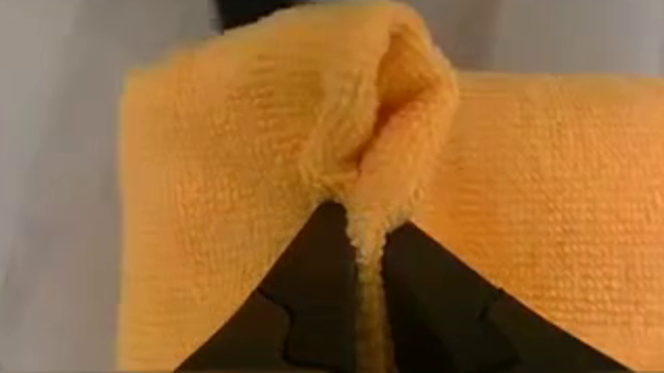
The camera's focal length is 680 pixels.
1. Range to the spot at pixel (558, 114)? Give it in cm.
12.7
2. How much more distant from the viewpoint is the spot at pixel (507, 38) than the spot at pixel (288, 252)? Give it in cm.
7.4
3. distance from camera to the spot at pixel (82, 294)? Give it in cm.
15.1
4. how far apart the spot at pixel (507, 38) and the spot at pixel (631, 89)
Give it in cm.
3.7
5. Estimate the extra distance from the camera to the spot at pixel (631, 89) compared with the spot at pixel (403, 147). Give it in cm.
2.8
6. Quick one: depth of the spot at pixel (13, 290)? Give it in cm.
15.0
